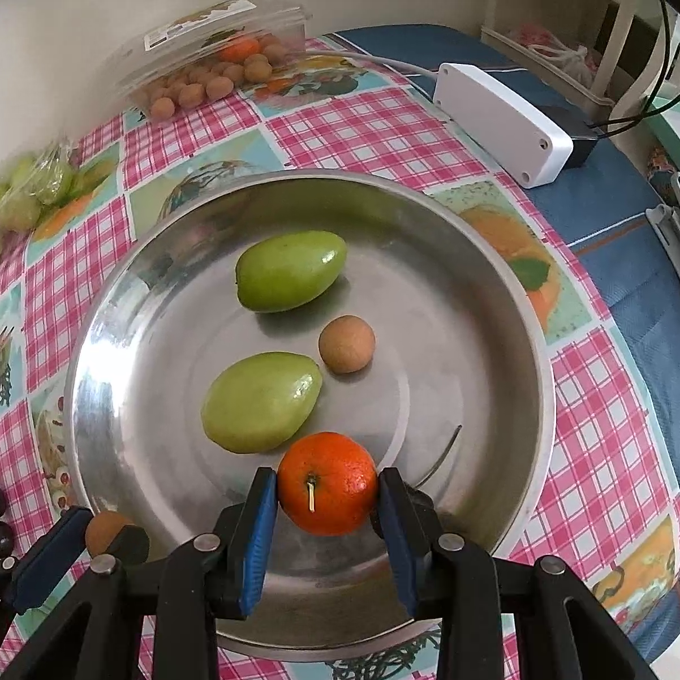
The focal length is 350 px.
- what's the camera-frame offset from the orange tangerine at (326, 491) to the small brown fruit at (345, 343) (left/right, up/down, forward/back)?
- Right 0.8 centimeters / up 5.1 centimeters / forward 3.8 centimeters.
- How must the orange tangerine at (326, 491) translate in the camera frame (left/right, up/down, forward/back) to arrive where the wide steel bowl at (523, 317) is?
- Right 8.3 centimeters / up 6.2 centimeters / forward 2.1 centimeters.
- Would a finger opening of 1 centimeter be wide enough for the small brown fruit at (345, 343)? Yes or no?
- No.
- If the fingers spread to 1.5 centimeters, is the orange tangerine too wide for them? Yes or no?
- Yes.
